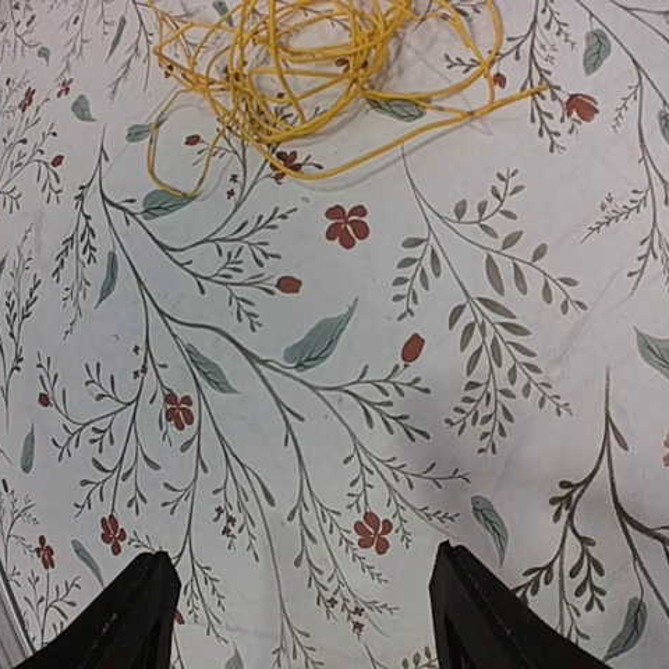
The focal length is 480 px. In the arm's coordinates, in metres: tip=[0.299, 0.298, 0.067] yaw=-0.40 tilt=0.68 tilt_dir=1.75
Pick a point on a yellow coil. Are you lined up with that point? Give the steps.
Yellow coil: pixel (239, 62)
Going straight down, the gripper lands at: (374, 507)
Error right in the picture ~ -0.048 m
Error up in the picture ~ 0.180 m
Picture right, in the arm's axes = (cos(yaw), sin(yaw)) = (cos(-0.40), sin(-0.40)) = (0.921, -0.389)
Picture up, in the arm's axes = (-sin(yaw), cos(yaw)) = (0.389, 0.921)
Move = error right * picture right + error up * picture up = -0.048 * (0.921, -0.389) + 0.180 * (0.389, 0.921) = (0.026, 0.184) m
New position = tip + move = (0.299, 0.298) + (0.026, 0.184) = (0.325, 0.482) m
Distance to move = sqrt(0.026**2 + 0.184**2) = 0.186 m
Lined up (within 0.02 m)? 0.186 >= 0.02, so no
